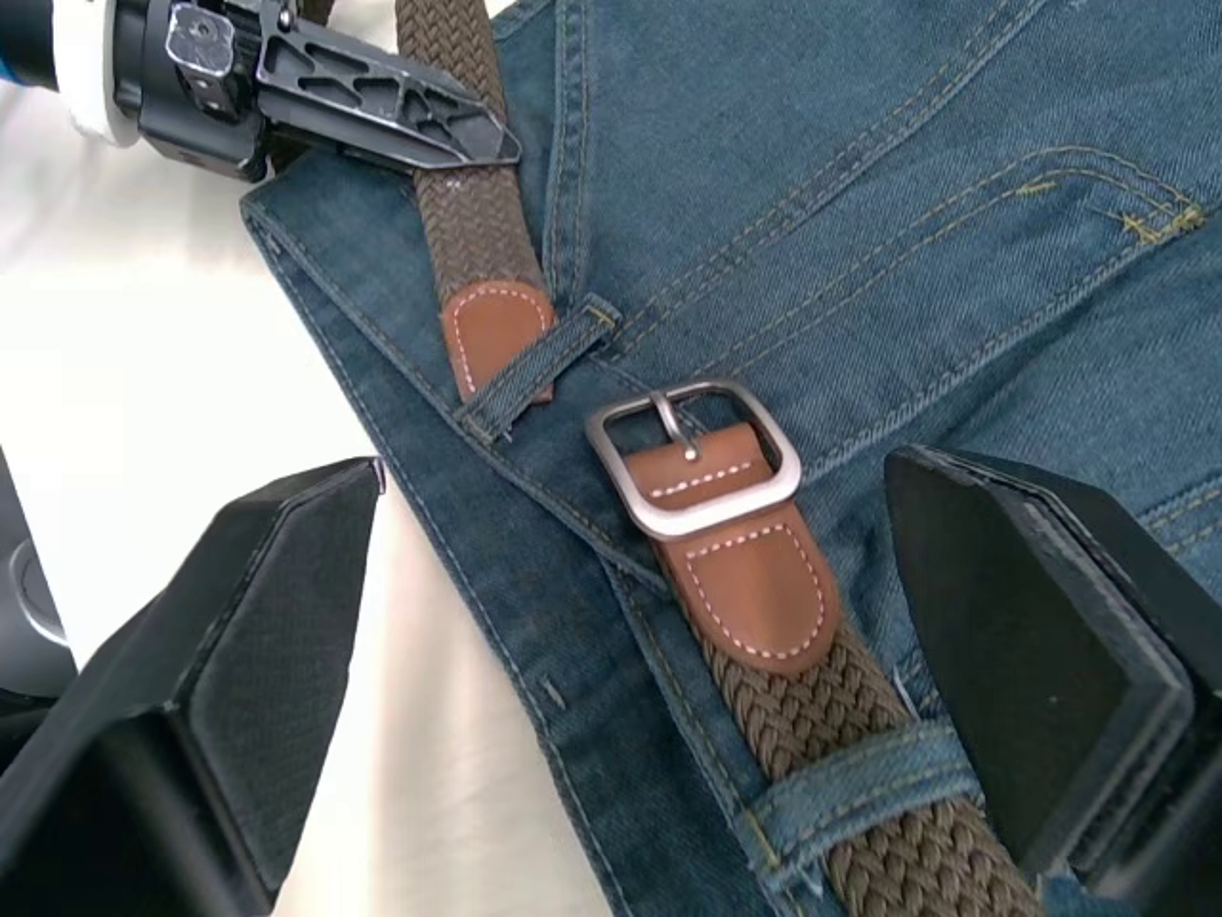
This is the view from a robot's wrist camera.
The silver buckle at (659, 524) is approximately 4 cm in width.
